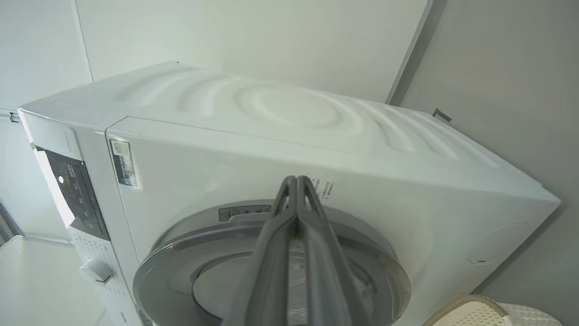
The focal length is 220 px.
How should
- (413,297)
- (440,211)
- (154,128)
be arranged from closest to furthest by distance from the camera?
(154,128) → (440,211) → (413,297)

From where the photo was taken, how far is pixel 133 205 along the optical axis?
0.314 m

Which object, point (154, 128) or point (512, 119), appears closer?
point (154, 128)

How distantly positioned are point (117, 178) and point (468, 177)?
0.507 metres

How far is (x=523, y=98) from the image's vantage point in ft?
1.508

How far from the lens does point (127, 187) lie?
30.2cm

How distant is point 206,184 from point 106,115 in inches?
5.96

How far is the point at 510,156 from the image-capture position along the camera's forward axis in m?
0.463

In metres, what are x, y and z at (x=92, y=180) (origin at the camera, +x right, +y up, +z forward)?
(-0.266, -0.003, 0.294)

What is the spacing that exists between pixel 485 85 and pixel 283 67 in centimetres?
59.1

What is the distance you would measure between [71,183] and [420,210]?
492mm

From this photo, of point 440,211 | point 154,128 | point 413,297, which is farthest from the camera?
point 413,297

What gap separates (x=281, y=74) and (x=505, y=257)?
0.768m

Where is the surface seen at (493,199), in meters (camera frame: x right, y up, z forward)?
(0.292, -0.029, 0.308)

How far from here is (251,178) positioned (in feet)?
0.968

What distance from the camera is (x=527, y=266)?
0.379 metres

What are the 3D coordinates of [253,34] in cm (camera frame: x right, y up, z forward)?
(-11.5, 47.1, 72.1)

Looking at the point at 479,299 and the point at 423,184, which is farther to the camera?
the point at 479,299

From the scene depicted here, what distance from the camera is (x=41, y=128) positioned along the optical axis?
0.846ft

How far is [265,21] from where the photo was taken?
0.700 m

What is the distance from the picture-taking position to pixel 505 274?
404mm

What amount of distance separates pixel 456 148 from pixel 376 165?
0.921 ft

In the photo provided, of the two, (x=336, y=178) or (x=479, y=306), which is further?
(x=479, y=306)
